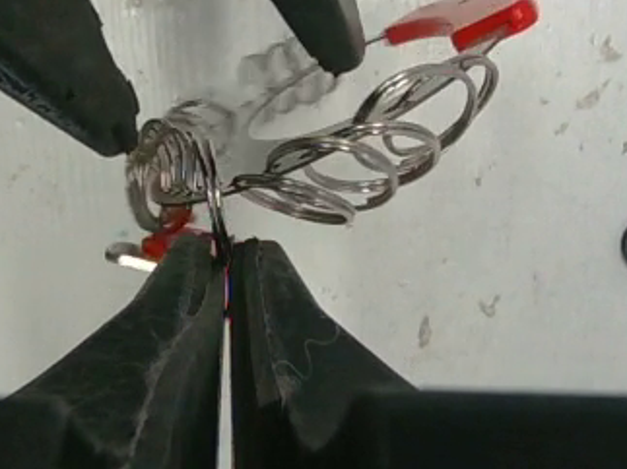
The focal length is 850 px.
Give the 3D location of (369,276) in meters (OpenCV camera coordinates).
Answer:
(0.019, 0.014, 0.299)

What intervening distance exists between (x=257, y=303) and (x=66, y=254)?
0.206 meters

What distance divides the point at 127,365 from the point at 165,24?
0.212 meters

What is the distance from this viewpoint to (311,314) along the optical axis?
0.334 feet

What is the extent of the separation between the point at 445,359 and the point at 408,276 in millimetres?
33

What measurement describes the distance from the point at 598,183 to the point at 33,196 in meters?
0.194

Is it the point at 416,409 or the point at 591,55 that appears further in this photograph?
the point at 591,55

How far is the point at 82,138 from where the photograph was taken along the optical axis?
128 millimetres

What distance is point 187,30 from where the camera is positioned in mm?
277

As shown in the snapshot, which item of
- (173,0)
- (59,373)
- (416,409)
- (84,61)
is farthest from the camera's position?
(173,0)

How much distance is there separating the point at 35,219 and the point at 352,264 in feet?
0.367

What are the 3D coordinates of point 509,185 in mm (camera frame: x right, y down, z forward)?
(66, -17, 292)

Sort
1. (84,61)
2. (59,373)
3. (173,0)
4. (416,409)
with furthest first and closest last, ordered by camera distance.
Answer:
(173,0)
(84,61)
(59,373)
(416,409)

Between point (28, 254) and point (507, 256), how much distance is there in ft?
0.549

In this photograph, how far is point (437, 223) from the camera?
0.295 m

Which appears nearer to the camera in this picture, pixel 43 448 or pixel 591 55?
pixel 43 448

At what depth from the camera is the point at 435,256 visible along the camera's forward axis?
11.72 inches

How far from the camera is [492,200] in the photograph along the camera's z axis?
29.3 centimetres

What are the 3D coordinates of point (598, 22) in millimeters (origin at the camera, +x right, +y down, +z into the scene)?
(93, -70, 280)

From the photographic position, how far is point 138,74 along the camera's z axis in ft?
0.920

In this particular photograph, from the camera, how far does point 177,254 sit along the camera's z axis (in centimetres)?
12.4

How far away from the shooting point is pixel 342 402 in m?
0.075
